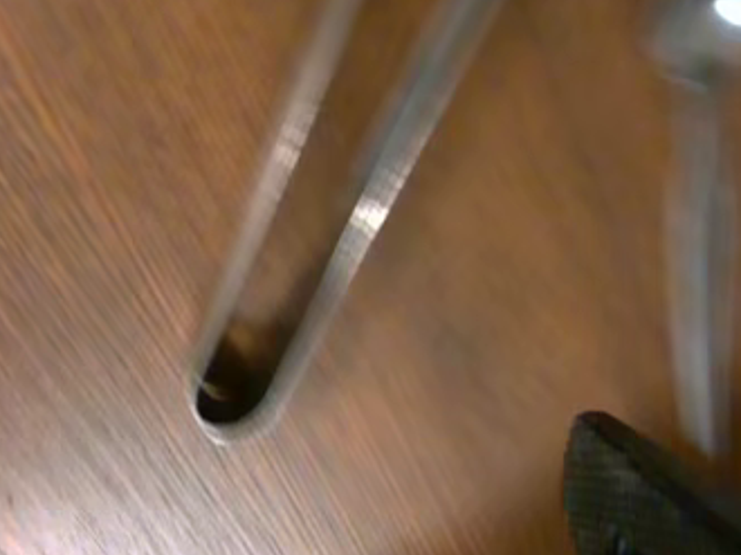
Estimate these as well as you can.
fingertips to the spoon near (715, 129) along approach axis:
3.9 in
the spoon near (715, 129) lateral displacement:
4.3 in to the right
